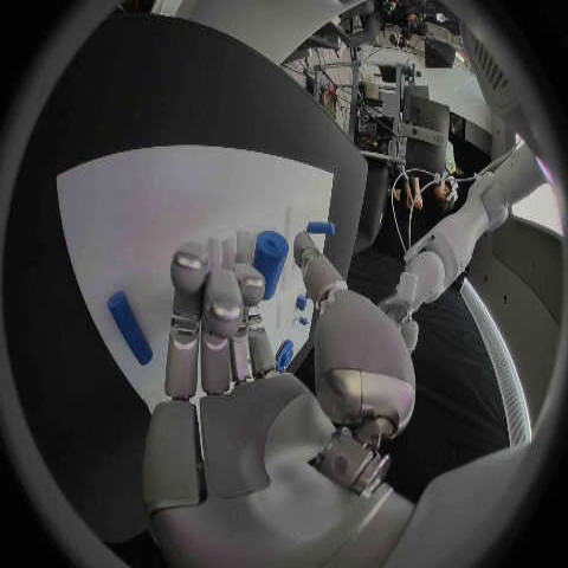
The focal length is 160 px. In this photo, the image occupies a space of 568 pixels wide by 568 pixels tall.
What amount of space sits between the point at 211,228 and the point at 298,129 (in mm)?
156

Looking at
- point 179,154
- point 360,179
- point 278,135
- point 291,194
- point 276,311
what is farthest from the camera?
point 360,179

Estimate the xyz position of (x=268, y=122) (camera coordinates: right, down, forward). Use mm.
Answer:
(-12, -135, 135)

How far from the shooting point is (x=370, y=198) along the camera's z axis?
118.2cm

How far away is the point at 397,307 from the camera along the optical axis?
281mm

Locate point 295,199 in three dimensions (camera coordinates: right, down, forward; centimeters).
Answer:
(2.2, -9.1, 20.5)

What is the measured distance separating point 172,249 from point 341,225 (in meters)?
0.424

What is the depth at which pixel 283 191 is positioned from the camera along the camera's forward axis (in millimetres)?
182

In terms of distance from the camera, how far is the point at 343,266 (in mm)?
596

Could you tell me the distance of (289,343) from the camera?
0.331 meters

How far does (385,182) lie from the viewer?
1087 millimetres

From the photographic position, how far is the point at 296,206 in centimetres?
21.2

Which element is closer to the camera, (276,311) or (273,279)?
(273,279)

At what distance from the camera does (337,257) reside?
48.3 centimetres

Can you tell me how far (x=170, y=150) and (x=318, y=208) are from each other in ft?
0.793

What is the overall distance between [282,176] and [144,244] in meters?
0.152

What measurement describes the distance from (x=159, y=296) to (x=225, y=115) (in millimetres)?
131

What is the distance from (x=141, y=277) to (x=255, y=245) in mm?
115

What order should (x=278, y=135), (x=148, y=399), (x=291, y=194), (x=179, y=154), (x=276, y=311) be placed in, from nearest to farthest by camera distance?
(x=179, y=154)
(x=148, y=399)
(x=278, y=135)
(x=291, y=194)
(x=276, y=311)

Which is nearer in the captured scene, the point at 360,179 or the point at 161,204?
the point at 161,204

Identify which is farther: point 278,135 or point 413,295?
point 413,295

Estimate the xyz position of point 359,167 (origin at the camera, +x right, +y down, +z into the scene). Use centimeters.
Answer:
(25.2, -29.2, 41.7)

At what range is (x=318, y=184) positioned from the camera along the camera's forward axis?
246mm
